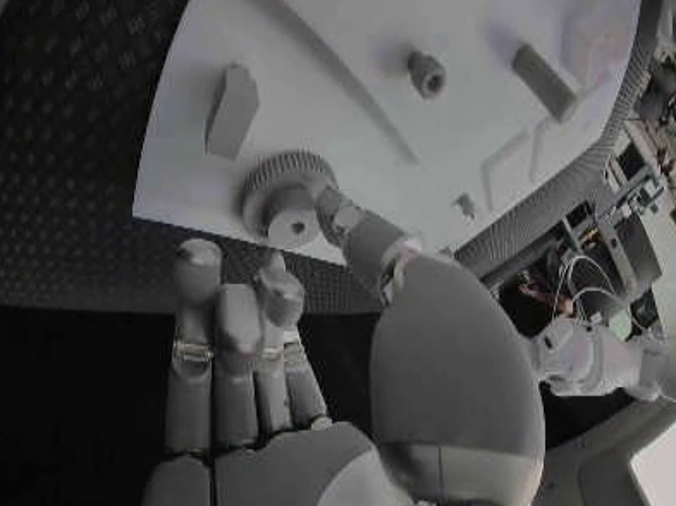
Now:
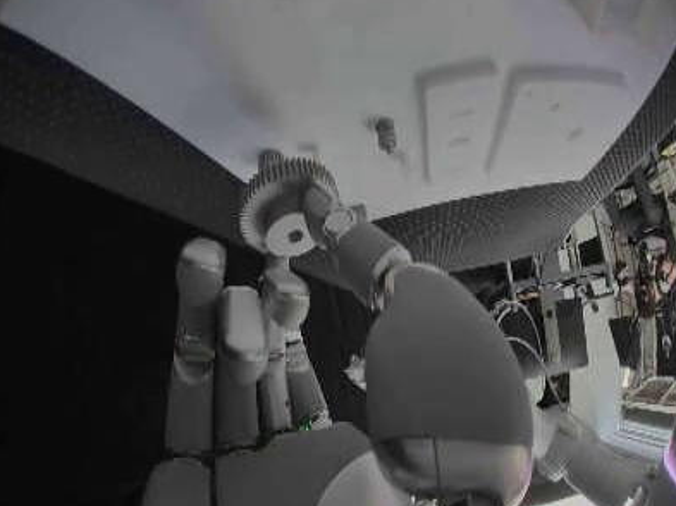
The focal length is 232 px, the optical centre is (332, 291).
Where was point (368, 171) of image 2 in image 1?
[453, 224]
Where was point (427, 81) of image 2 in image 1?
[490, 163]
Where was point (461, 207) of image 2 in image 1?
[517, 208]
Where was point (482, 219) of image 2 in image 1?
[534, 206]
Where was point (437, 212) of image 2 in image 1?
[500, 221]
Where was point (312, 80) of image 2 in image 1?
[422, 195]
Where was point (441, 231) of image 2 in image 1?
[504, 231]
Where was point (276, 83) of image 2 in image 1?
[401, 206]
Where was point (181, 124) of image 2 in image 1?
[331, 252]
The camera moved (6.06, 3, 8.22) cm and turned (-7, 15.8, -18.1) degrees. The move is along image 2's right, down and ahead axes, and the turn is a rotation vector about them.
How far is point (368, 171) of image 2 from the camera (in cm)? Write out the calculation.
In image 1: (453, 224)
Lens distortion: too large to triangulate
Depth by eye ≈ 20.8 cm
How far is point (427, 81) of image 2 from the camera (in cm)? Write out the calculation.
In image 1: (490, 163)
Lens distortion: too large to triangulate
Depth by eye ≈ 11.4 cm
